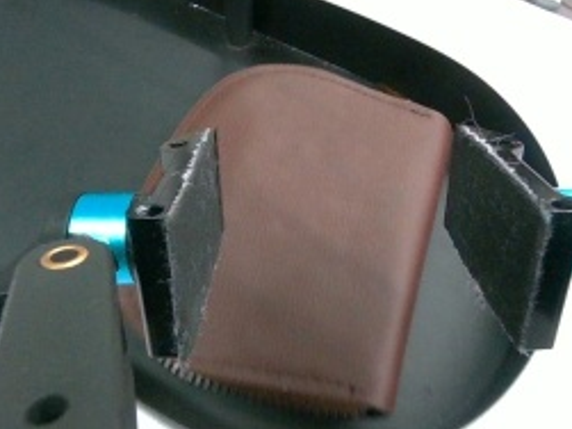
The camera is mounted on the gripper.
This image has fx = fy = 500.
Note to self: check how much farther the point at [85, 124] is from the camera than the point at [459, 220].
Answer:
Depth difference is 3.0 inches.
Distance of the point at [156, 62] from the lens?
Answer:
Maybe 8.1 inches.
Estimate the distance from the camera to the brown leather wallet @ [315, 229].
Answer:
The camera is 5.5 inches from the brown leather wallet @ [315, 229].
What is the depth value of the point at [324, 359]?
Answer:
It's about 5.0 inches away.
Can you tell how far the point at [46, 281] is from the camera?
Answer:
The point at [46, 281] sits about 2.6 inches away.
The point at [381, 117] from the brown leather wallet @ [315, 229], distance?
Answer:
They're about 1.8 inches apart.
